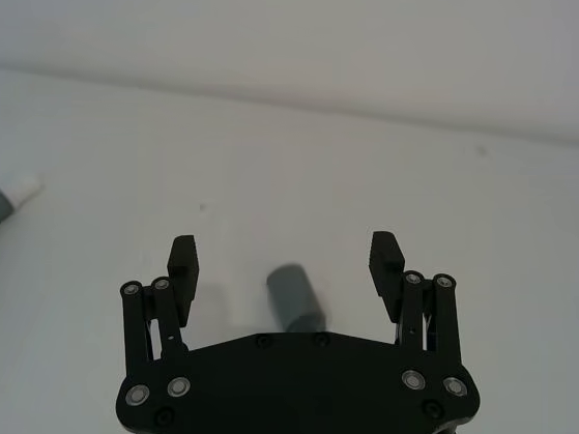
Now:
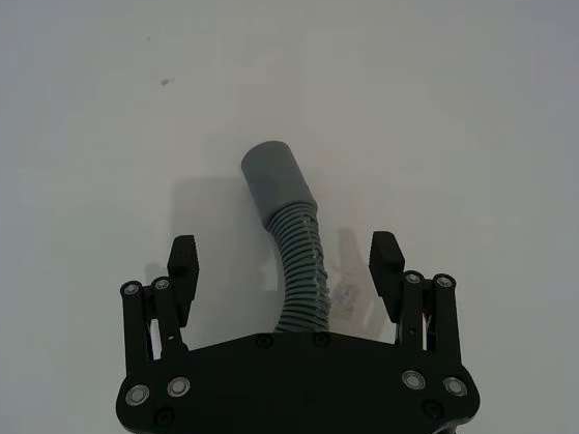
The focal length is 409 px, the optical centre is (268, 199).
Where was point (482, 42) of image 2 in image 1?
[451, 192]
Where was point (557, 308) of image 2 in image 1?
[518, 413]
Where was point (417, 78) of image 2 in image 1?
[402, 217]
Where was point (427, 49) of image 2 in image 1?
[409, 194]
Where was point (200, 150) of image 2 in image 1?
[230, 266]
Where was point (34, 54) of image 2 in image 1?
[96, 177]
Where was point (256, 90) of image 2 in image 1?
[275, 219]
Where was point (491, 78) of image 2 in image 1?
[459, 220]
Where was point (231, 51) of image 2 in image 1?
[256, 186]
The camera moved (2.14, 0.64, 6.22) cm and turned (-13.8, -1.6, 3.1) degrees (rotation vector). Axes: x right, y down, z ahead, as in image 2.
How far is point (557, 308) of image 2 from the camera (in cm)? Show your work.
Same point in image 1: (518, 413)
Lens distortion: small
Corrected for the turn = (518, 413) rotated by (13.8, 1.6, -3.1) degrees = (520, 289)
Disparity in x = 520 − 557 = -37 px
Pixels from centre = 520 − 268 = 252 px
Depth = (focal length × move right − pixels from centre × move ahead) / disparity = (409 × 2.14 − 252 × 6.22) / (-37) = (875.26 − 1567.44) / (-37) = -692.18 / (-37) = 18.7 cm
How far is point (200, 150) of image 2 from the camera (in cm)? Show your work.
Same point in image 1: (230, 266)
Lens distortion: small
Corrected for the turn = (230, 266) rotated by (13.8, 1.6, -3.1) degrees = (243, 168)
Disparity in x = 243 − 200 = 43 px
Pixels from centre = 243 − 268 = -25 px
Depth = (focal length × move right − pixels from centre × move ahead) / disparity = (409 × 2.14 − (-25) × 6.22) / 43 = (875.26 − (-155.5)) / 43 = 1030.76 / 43 = 24.0 cm
